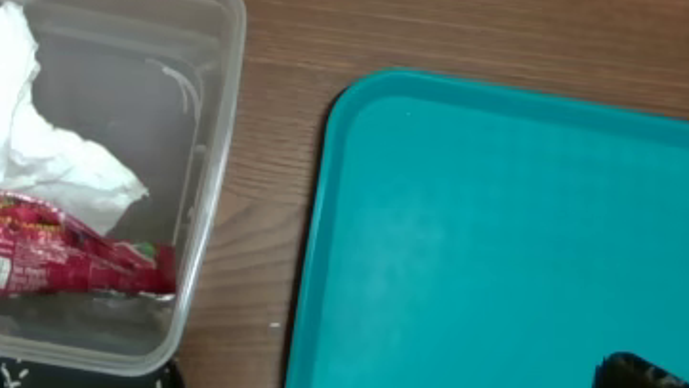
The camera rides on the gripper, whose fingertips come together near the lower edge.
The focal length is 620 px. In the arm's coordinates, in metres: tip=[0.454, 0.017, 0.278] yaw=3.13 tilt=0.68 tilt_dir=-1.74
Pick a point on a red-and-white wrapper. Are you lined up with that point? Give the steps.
Red-and-white wrapper: pixel (6, 247)
Going straight down, the gripper lands at: (236, 312)
Offset right in the image ~ -0.123 m
Offset up in the image ~ 0.034 m
Image right, in the arm's axes = (cos(yaw), sin(yaw)) = (cos(3.13), sin(3.13)) = (-1.000, 0.012)
Image up, in the arm's axes = (-sin(yaw), cos(yaw)) = (-0.012, -1.000)
Move = offset right * image right + offset up * image up = -0.123 * (-1.000, 0.012) + 0.034 * (-0.012, -1.000) = (0.123, -0.035) m
Goal = tip + move = (0.454, 0.017) + (0.123, -0.035) = (0.577, -0.018) m
Distance to move = sqrt(0.123**2 + (-0.035)**2) = 0.128 m
Lined up (within 0.02 m)? 0.128 >= 0.02, so no
